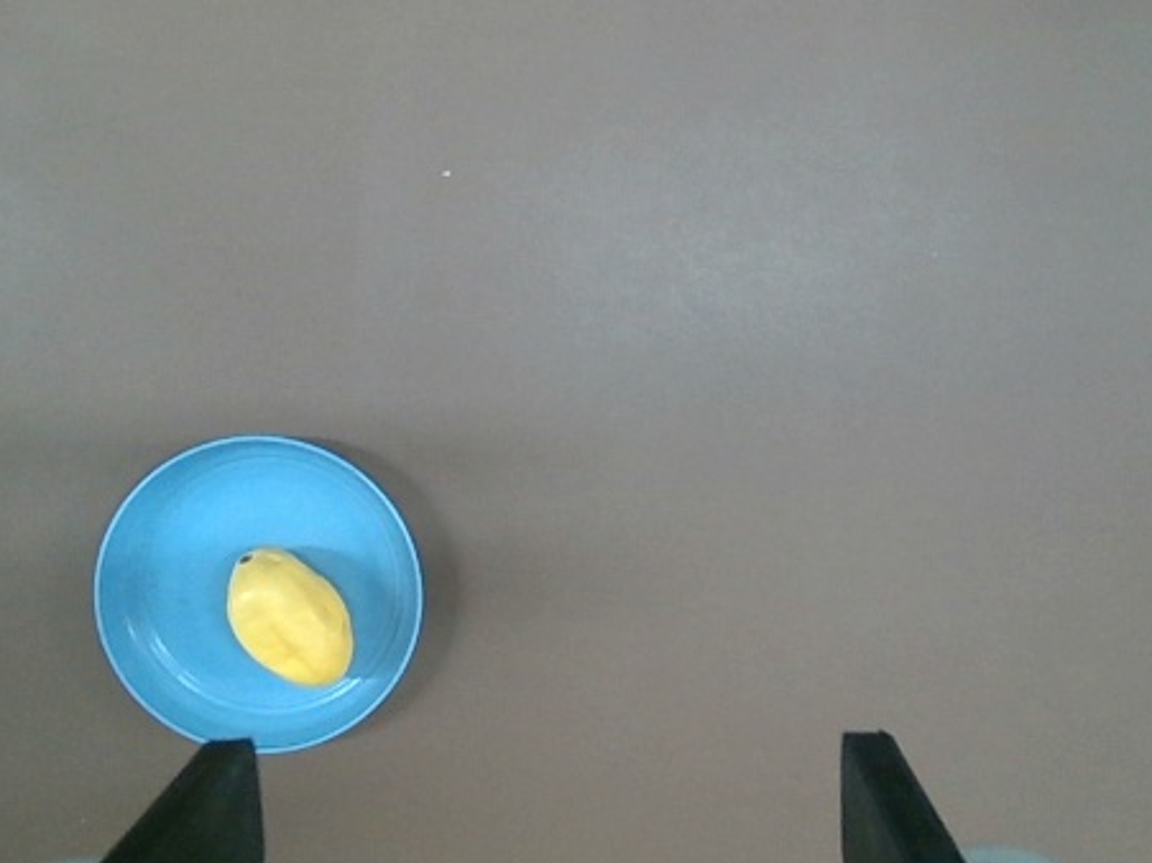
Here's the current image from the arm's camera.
the potato width across	6.0 centimeters
the plate width, estimated	19.8 centimeters
estimated depth of the potato	57.1 centimeters
est. length of the potato	9.0 centimeters
direct distance the plate seen at [149, 540]–the potato seen at [292, 616]	11.4 centimeters
